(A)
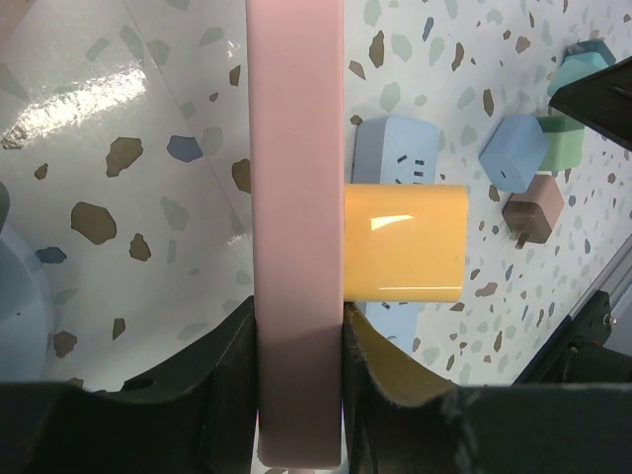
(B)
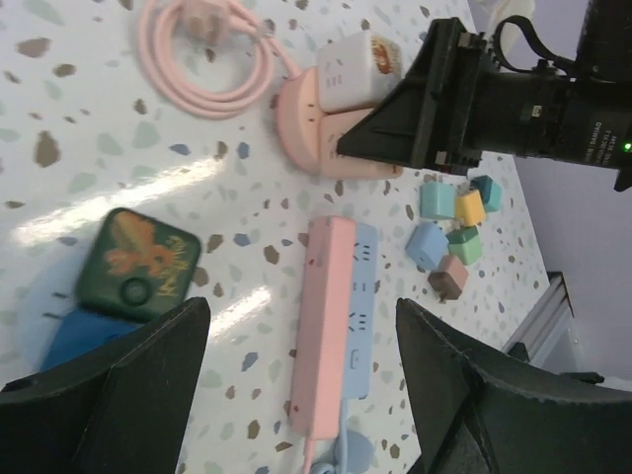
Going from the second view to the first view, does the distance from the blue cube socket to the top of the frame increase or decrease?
Decrease.
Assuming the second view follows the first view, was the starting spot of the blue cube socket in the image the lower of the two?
No.
